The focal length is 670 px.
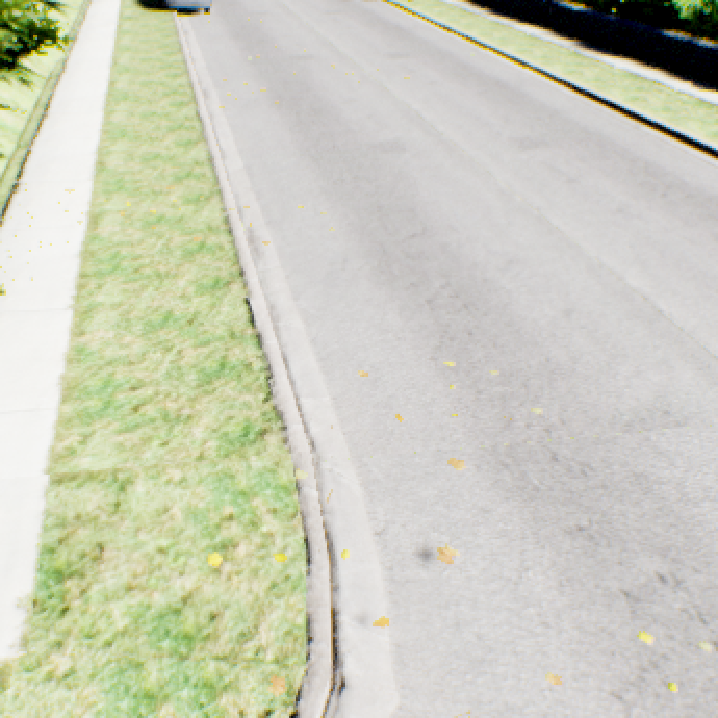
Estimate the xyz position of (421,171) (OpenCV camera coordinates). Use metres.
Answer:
(0.95, -3.10, 11.60)

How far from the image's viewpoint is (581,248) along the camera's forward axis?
9455mm

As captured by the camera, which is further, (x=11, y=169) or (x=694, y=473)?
(x=11, y=169)

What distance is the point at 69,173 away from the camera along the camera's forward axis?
10172 millimetres

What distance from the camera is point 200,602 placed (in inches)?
161

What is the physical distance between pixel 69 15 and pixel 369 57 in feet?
37.8

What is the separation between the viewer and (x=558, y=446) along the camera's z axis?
5.99 metres

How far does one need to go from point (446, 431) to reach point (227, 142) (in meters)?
8.50

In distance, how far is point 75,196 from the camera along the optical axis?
371 inches

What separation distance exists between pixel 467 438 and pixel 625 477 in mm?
1245

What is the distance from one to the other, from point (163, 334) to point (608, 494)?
4.27 meters

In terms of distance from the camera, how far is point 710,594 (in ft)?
15.9

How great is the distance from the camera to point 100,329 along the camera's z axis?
21.5 ft

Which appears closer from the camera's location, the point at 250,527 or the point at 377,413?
the point at 250,527

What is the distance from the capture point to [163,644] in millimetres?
3814

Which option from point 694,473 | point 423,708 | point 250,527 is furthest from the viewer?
point 694,473

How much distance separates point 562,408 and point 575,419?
16 cm

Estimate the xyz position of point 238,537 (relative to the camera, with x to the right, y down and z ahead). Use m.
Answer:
(-0.86, 1.26, 4.57)

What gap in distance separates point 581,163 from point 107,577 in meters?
11.0

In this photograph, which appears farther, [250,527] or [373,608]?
[250,527]

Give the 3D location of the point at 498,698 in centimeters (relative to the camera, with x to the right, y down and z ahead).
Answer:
(78, 198, 396)

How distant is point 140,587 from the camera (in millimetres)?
4114

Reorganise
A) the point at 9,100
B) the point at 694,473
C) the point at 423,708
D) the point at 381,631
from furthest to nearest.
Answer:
the point at 9,100 > the point at 694,473 > the point at 381,631 > the point at 423,708
